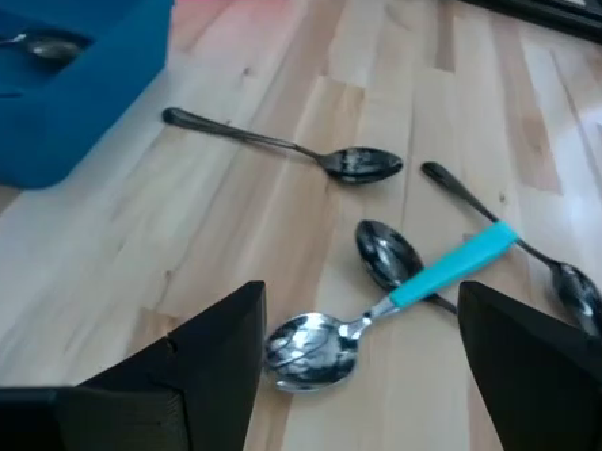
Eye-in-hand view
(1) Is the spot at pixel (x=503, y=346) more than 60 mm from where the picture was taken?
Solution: yes
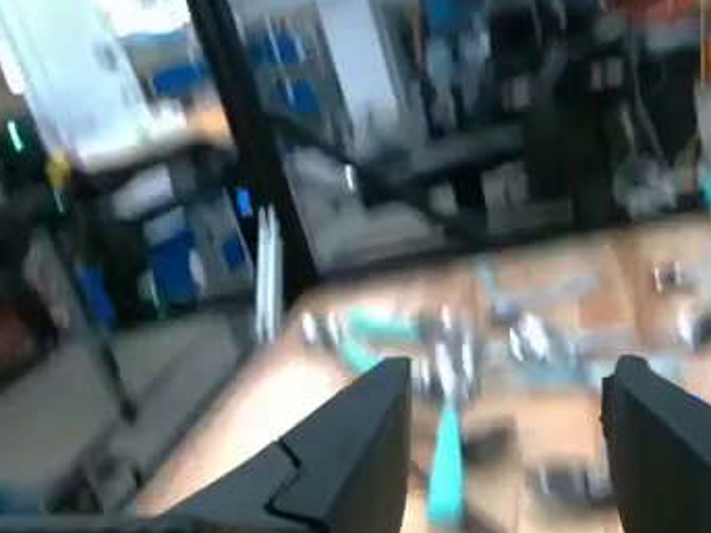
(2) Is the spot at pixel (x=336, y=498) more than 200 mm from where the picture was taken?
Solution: no
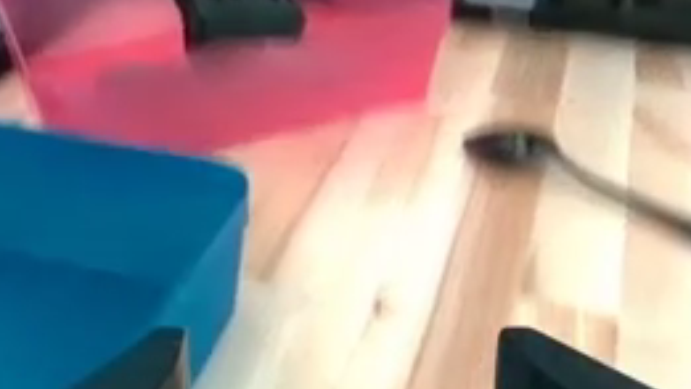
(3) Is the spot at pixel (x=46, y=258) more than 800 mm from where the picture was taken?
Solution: no
